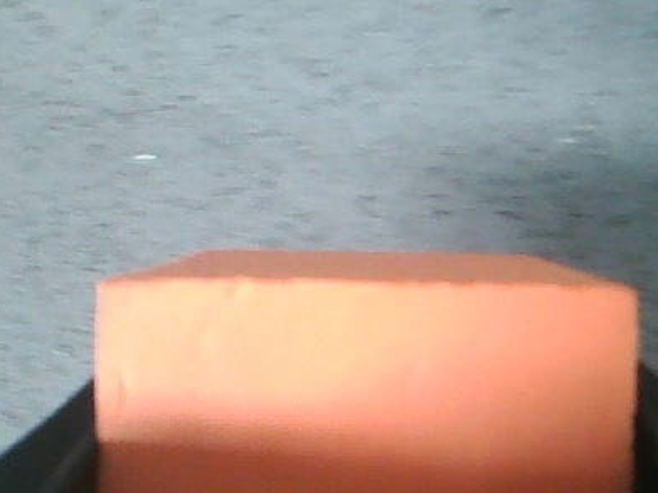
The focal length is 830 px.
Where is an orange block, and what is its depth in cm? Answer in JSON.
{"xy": [322, 419], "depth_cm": 8.5}
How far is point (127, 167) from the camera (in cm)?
27.1
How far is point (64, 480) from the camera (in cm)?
7.8
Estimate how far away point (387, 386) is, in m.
0.085
